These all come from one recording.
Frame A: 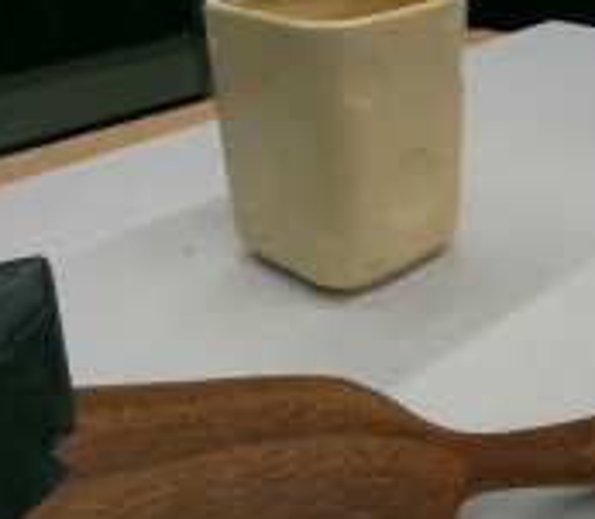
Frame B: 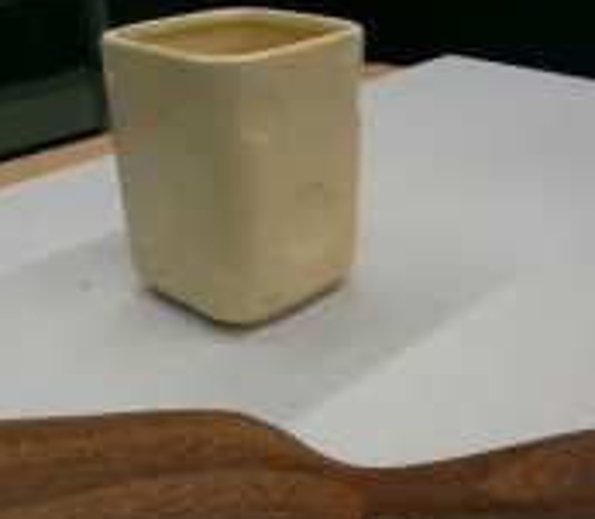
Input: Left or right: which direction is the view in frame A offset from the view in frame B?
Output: left
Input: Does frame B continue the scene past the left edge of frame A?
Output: no
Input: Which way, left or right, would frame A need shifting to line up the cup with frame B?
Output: left
